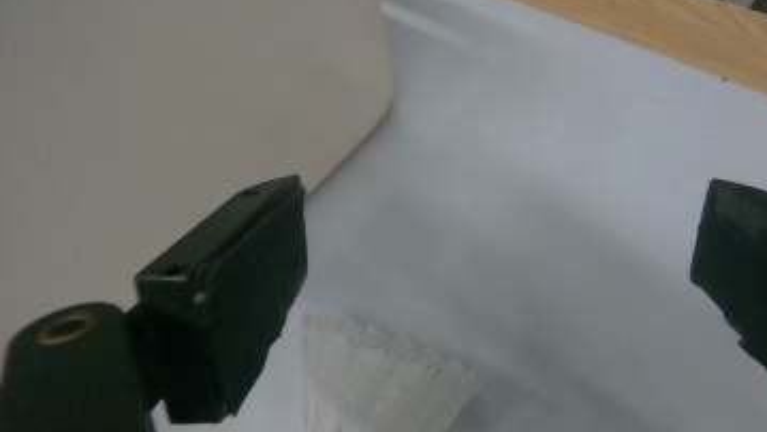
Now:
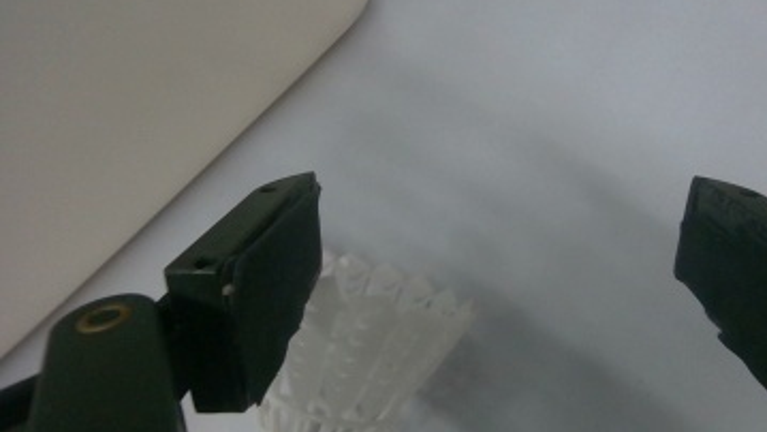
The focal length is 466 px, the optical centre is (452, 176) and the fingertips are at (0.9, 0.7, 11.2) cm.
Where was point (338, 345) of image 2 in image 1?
[363, 407]
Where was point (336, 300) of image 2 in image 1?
[360, 365]
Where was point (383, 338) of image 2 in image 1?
[401, 401]
